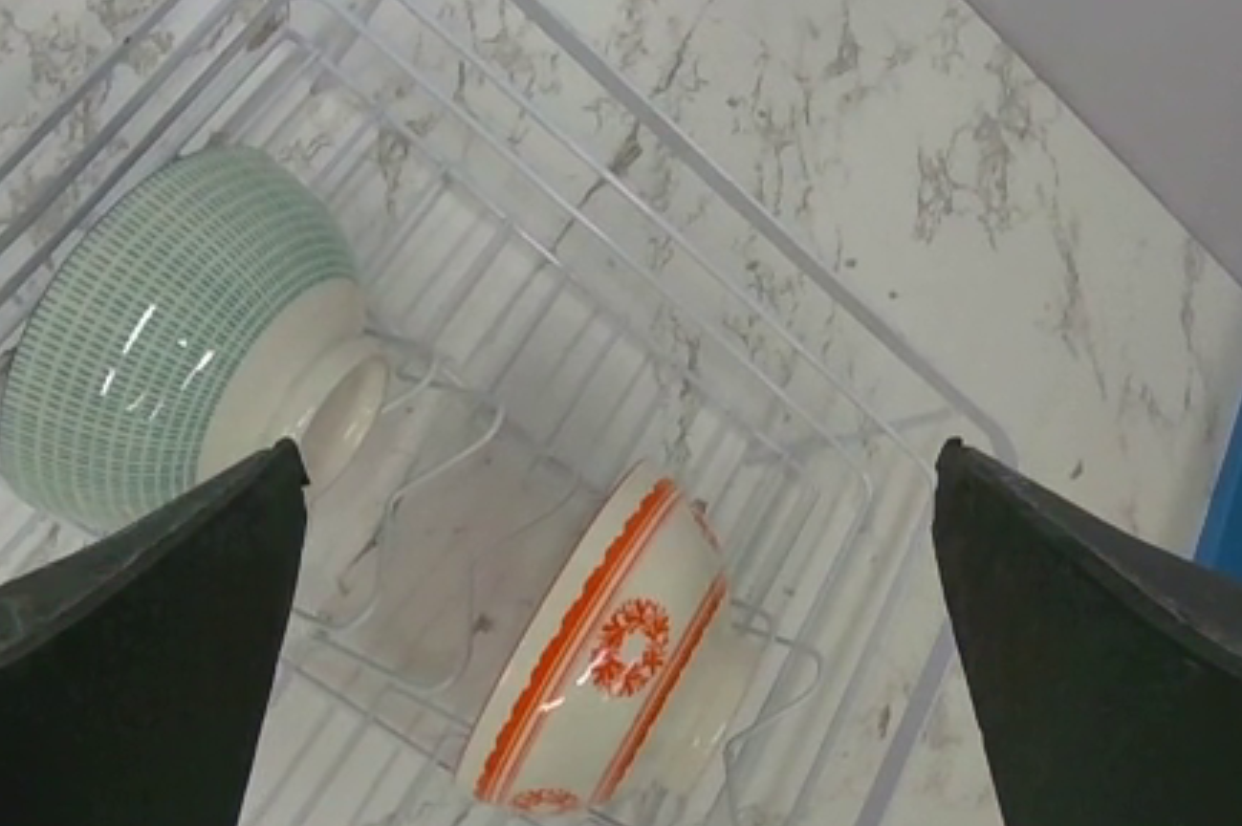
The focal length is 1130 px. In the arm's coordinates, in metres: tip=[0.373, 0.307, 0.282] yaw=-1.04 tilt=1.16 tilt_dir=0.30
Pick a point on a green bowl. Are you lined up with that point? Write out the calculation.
Green bowl: pixel (176, 362)
Where the gripper would land if it went straight down: (253, 551)
Error right in the image ≈ -0.042 m
Error up in the image ≈ 0.039 m
Image right, in the arm's axes = (cos(yaw), sin(yaw)) = (cos(-1.04), sin(-1.04)) = (0.506, -0.862)
Image up, in the arm's axes = (-sin(yaw), cos(yaw)) = (0.862, 0.506)
Move = error right · image right + error up · image up = -0.042 · (0.506, -0.862) + 0.039 · (0.862, 0.506) = (0.012, 0.056) m
Goal = tip + move = (0.373, 0.307) + (0.012, 0.056) = (0.385, 0.363) m
Distance to move = √(0.012² + 0.056²) = 0.057 m
Lined up (within 0.02 m)? 0.057 ≥ 0.02, so no
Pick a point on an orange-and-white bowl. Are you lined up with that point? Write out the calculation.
Orange-and-white bowl: pixel (603, 646)
Where the gripper would land if it went straight down: (253, 551)
Error right in the image ≈ 0.069 m
Error up in the image ≈ -0.027 m
Image right, in the arm's axes = (cos(yaw), sin(yaw)) = (cos(-1.04), sin(-1.04)) = (0.506, -0.862)
Image up, in the arm's axes = (-sin(yaw), cos(yaw)) = (0.862, 0.506)
Move = error right · image right + error up · image up = 0.069 · (0.506, -0.862) + (-0.027) · (0.862, 0.506) = (0.012, -0.073) m
Goal = tip + move = (0.373, 0.307) + (0.012, -0.073) = (0.385, 0.234) m
Distance to move = √(0.012² + (-0.073)²) = 0.074 m
Lined up (within 0.02 m)? 0.074 ≥ 0.02, so no
